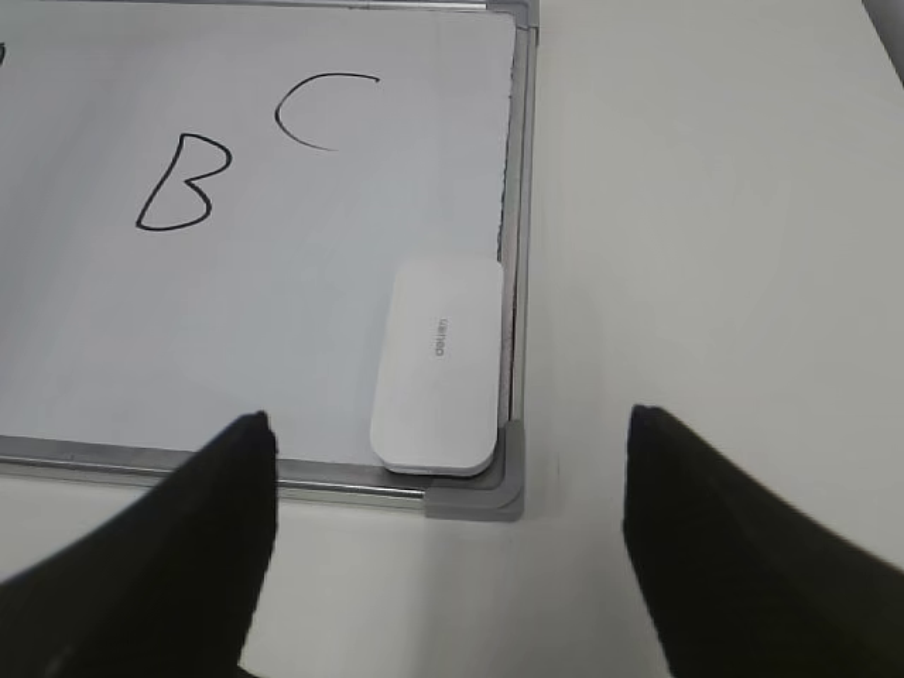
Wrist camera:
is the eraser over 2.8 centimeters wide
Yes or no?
yes

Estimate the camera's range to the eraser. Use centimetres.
36.0 centimeters

